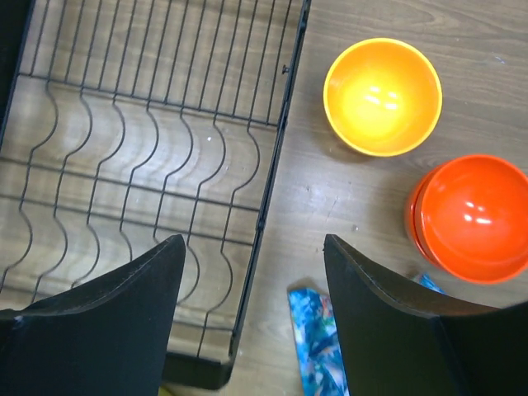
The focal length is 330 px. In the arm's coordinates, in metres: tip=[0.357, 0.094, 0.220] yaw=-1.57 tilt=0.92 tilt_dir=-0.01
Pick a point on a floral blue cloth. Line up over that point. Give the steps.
Floral blue cloth: at (323, 379)
Spot straight below the gripper: (258, 228)
Offset right in the picture ≈ 0.059 m
Offset up in the picture ≈ -0.137 m
Picture right, in the arm's axes = (cos(yaw), sin(yaw)) = (cos(-1.57), sin(-1.57)) = (0.001, -1.000)
Picture up, in the arm's axes = (-sin(yaw), cos(yaw)) = (1.000, 0.001)
Move = offset right × picture right + offset up × picture up = 0.059 × (0.001, -1.000) + (-0.137) × (1.000, 0.001) = (-0.137, -0.059) m
Target = tip + move = (0.357, 0.094) + (-0.137, -0.059) = (0.220, 0.035) m
Distance to move = √((-0.137)² + (-0.059)²) = 0.149 m
Lined up before the move (within 0.02 m)? 0.149 ≥ 0.02, so no
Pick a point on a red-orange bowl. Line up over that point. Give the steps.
Red-orange bowl: at (472, 208)
Spot straight below the gripper: (258, 228)
Offset right in the picture ≈ 0.203 m
Offset up in the picture ≈ 0.017 m
Picture right, in the arm's axes = (cos(yaw), sin(yaw)) = (cos(-1.57), sin(-1.57)) = (0.001, -1.000)
Picture up, in the arm's axes = (-sin(yaw), cos(yaw)) = (1.000, 0.001)
Move = offset right × picture right + offset up × picture up = 0.203 × (0.001, -1.000) + 0.017 × (1.000, 0.001) = (0.017, -0.203) m
Target = tip + move = (0.357, 0.094) + (0.017, -0.203) = (0.374, -0.109) m
Distance to move = √(0.017² + (-0.203)²) = 0.204 m
Lined up before the move (within 0.02 m)? 0.204 ≥ 0.02, so no
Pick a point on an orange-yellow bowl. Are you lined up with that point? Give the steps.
Orange-yellow bowl: at (382, 95)
Spot straight below the gripper: (258, 228)
Offset right in the picture ≈ 0.130 m
Offset up in the picture ≈ 0.136 m
Picture right, in the arm's axes = (cos(yaw), sin(yaw)) = (cos(-1.57), sin(-1.57)) = (0.001, -1.000)
Picture up, in the arm's axes = (-sin(yaw), cos(yaw)) = (1.000, 0.001)
Move = offset right × picture right + offset up × picture up = 0.130 × (0.001, -1.000) + 0.136 × (1.000, 0.001) = (0.136, -0.130) m
Target = tip + move = (0.357, 0.094) + (0.136, -0.130) = (0.493, -0.036) m
Distance to move = √(0.136² + (-0.130)²) = 0.188 m
Lined up (within 0.02 m)? 0.188 ≥ 0.02, so no
